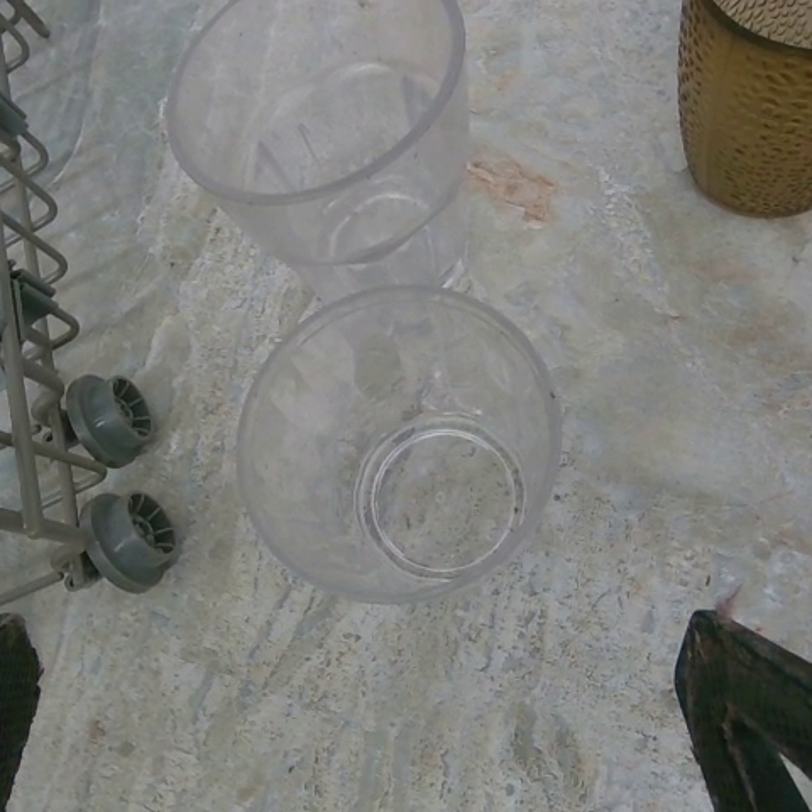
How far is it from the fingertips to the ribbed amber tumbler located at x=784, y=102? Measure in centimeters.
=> 16.5
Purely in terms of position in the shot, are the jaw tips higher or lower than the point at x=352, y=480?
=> lower
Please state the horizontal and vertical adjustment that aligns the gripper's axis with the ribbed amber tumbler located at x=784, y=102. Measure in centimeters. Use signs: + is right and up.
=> 10.4, 7.0
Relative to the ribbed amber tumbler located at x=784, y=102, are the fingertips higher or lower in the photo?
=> lower
